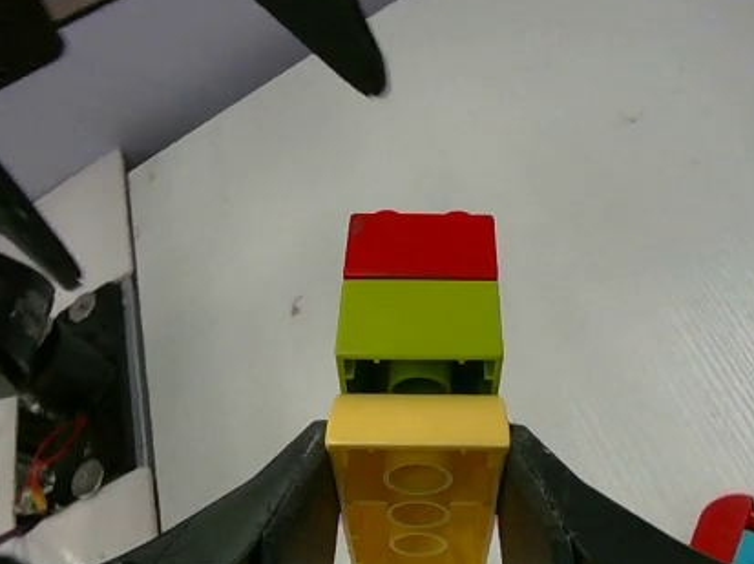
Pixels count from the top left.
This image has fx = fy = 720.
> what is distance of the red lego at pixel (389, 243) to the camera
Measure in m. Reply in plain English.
The estimated depth of the red lego at pixel (389, 243) from the camera is 0.150 m.
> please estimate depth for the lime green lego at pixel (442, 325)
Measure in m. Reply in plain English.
The depth of the lime green lego at pixel (442, 325) is 0.138 m.
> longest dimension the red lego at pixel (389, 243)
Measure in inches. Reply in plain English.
The maximum extent of the red lego at pixel (389, 243) is roughly 1.2 in.
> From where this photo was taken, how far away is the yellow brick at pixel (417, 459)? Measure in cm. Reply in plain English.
In camera coordinates, the yellow brick at pixel (417, 459) has a depth of 12.8 cm.
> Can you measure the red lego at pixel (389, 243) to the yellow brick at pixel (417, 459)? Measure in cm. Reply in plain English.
A string stretched from the red lego at pixel (389, 243) to the yellow brick at pixel (417, 459) would measure 4.7 cm.
